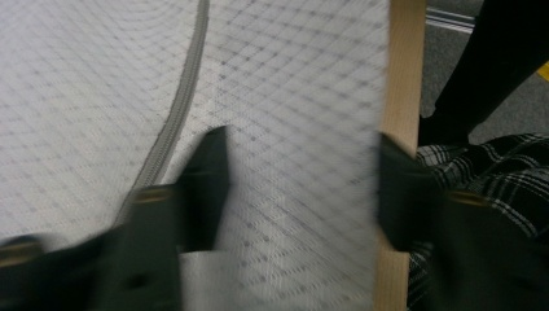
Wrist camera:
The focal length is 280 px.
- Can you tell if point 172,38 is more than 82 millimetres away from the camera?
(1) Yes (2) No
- (1)
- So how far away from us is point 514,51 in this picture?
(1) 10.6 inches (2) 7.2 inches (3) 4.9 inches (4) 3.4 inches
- (1)
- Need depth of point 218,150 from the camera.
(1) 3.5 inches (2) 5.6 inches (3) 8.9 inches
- (1)
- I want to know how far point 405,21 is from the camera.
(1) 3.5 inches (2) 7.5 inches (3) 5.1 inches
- (2)
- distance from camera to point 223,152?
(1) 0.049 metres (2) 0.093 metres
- (2)
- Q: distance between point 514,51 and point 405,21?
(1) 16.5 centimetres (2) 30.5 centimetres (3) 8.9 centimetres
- (1)
